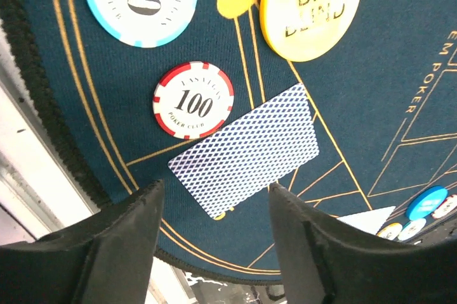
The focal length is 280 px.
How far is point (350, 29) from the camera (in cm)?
14.2
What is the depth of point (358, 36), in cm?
14.7
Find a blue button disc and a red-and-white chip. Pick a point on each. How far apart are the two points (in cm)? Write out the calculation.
Blue button disc: at (423, 206), depth ~ 30.5 cm
Red-and-white chip: at (193, 98), depth ~ 13.1 cm
Offset across the image ~ 25.6 cm
Depth offset = 30.5 - 13.1 = 17.4 cm
Straight-line distance = sqrt(offset across the image**2 + depth offset**2) = sqrt(25.6**2 + 17.4**2) = 31.0 cm
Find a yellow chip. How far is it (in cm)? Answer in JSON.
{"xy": [305, 25], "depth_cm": 12.6}
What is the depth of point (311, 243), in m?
0.08
